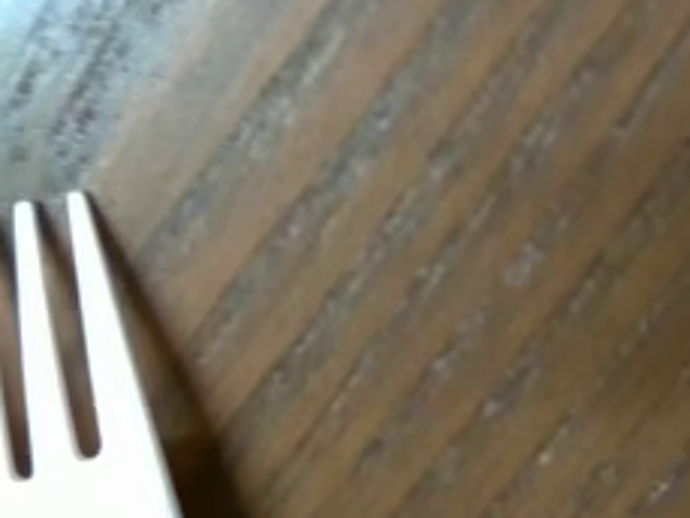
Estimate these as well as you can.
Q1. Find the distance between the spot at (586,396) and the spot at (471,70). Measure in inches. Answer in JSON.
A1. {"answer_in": 1.3}

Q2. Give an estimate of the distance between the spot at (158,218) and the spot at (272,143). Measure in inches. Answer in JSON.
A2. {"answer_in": 0.5}

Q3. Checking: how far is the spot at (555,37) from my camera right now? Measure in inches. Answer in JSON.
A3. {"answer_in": 3.4}

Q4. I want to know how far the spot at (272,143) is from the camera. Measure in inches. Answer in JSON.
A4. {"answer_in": 3.5}

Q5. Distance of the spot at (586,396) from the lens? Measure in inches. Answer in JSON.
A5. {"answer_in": 3.6}

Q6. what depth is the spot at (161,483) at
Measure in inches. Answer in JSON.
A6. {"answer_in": 3.7}

